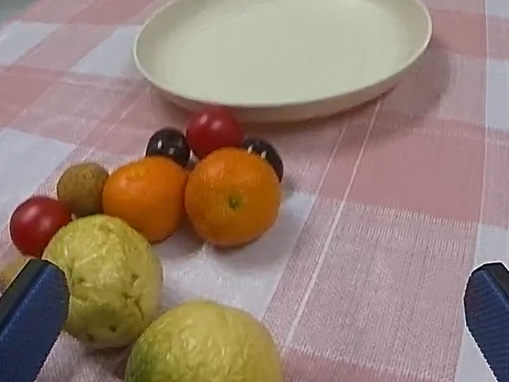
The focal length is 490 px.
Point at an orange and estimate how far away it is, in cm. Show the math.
Location: (231, 195)
Endpoints: (232, 148), (232, 246)
Apparent size = 246 - 148 = 98 px
Real size: about 4.2 cm
Depth = focal length * real size / apparent size = 490 * 4.2 / 98 = 21.0 cm
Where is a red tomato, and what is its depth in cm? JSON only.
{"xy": [36, 221], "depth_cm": 19.3}
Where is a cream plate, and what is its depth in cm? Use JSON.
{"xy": [271, 45], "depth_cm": 35.9}
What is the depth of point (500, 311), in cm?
8.9
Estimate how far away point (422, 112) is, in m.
0.279
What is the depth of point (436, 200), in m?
0.226
